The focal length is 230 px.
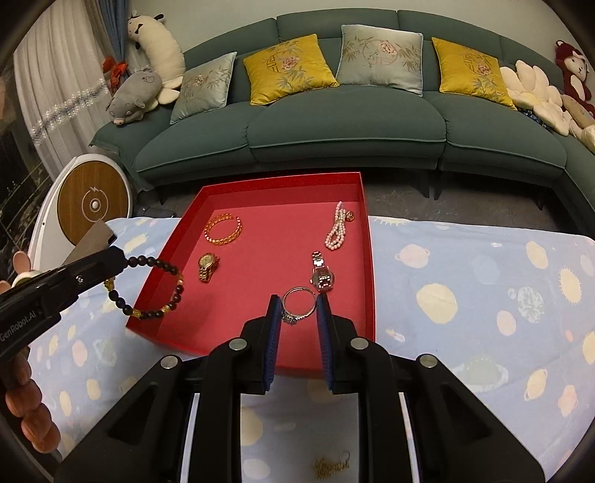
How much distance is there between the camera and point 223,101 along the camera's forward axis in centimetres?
98.6

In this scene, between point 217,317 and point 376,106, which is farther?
point 376,106

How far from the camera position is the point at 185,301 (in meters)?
0.253

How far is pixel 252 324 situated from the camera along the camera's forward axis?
3.74 inches

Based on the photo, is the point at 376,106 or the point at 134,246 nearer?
the point at 134,246

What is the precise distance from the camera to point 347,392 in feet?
0.221

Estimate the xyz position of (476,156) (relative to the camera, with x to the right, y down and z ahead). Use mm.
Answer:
(616, -291, 569)

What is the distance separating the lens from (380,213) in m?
0.849

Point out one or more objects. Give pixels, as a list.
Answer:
- beaded bracelet (156, 288)
- ring (298, 305)

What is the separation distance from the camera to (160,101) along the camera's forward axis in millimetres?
1025

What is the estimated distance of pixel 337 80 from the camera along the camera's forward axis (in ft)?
2.962

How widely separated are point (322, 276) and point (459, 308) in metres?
0.151

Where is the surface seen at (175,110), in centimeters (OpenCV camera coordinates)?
(-72.6, -77.5, 106.0)

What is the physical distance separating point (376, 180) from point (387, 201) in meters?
0.156

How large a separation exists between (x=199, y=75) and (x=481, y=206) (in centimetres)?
160.4

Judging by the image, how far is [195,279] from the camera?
0.274 meters

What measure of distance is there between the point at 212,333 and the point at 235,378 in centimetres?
17.7

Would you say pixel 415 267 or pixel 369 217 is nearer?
pixel 415 267
